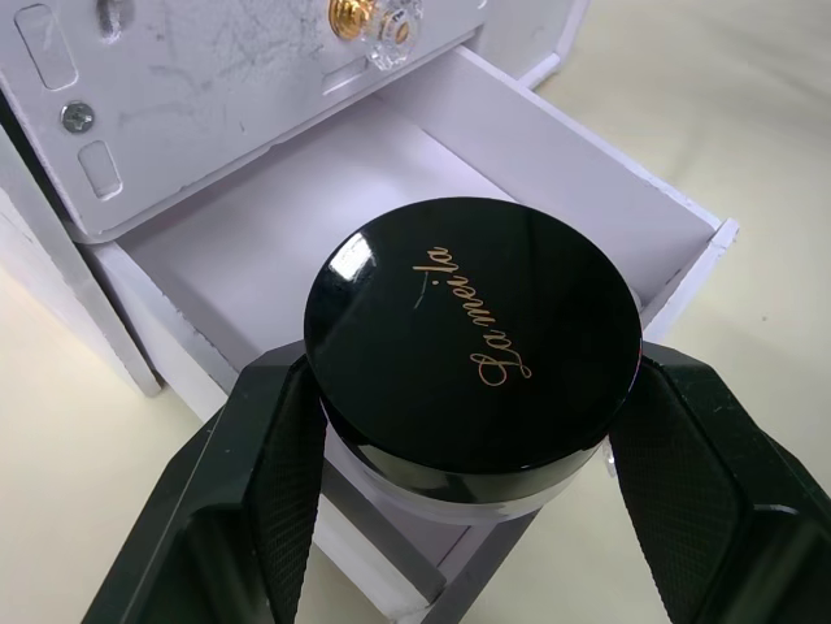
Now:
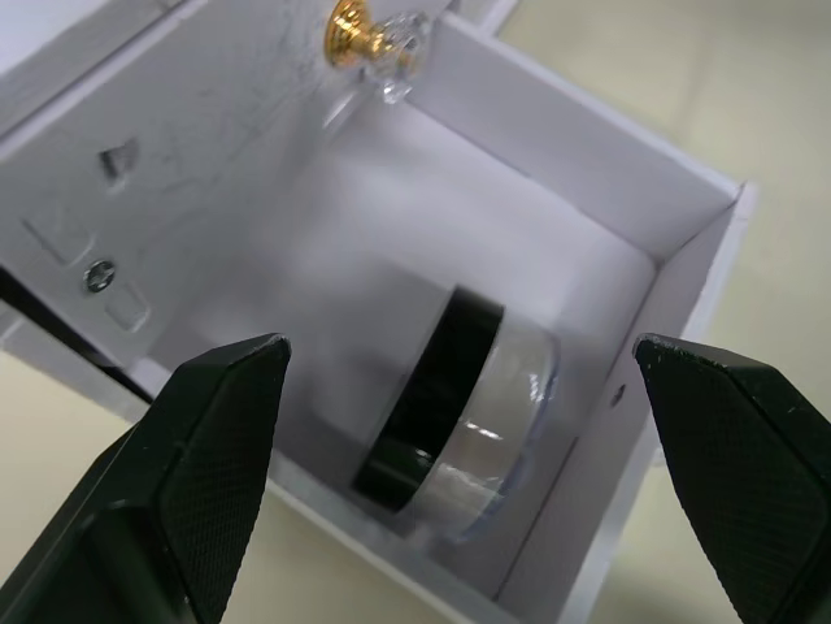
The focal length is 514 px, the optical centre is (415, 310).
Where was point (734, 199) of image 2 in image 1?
[715, 230]
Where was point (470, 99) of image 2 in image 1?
[475, 125]
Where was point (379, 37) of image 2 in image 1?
[380, 15]
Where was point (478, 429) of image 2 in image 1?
moved
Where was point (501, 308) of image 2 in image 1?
moved
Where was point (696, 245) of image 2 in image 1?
[678, 274]
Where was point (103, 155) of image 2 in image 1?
[101, 5]
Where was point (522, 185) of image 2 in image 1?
hidden
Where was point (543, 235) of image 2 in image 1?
hidden
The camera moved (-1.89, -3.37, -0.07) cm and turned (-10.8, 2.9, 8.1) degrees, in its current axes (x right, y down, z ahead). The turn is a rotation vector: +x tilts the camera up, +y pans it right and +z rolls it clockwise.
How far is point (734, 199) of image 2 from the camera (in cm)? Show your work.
Match in image 1: (715, 230)
Lens distortion: small
Without the rotation = (715, 230) rotated by (10.8, -2.9, -8.1) degrees = (675, 89)
Parallax in y = 89 − 199 = -110 px
Pixels from centre = 89 − 310 = -221 px
Depth = (focal length × move down − pixels from centre × move ahead) / parallax = (514 × (-3.37) − (-221) × (-0.07)) / (-110) = (-1732.18 − 15.47) / (-110) = -1747.65 / (-110) = 15.9 cm
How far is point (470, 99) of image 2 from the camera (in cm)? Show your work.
Match in image 1: (475, 125)
Lens distortion: small
Without the rotation = (475, 125) rotated by (10.8, -2.9, -8.1) degrees = (417, 2)
Parallax in y = 2 − 99 = -97 px
Pixels from centre = 2 − 310 = -308 px
Depth = (focal length × move down − pixels from centre × move ahead) / parallax = (514 × (-3.37) − (-308) × (-0.07)) / (-97) = (-1732.18 − 21.56) / (-97) = -1753.74 / (-97) = 18.1 cm
